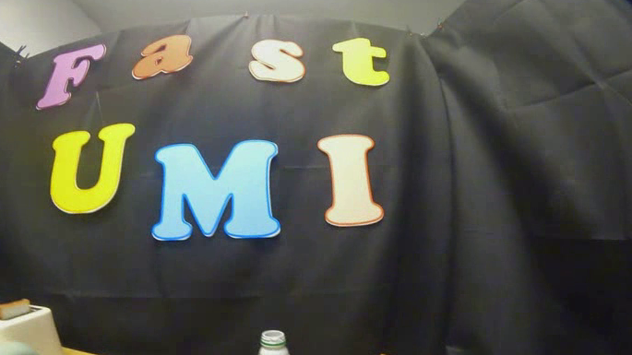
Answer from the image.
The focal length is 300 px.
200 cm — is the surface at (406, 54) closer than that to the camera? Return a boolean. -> True
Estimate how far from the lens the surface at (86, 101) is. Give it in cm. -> 78.3
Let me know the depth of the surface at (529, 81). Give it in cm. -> 64.9
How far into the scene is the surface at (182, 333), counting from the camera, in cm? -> 64.1
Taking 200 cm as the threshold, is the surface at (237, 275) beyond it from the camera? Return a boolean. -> False
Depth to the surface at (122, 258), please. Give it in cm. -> 67.3
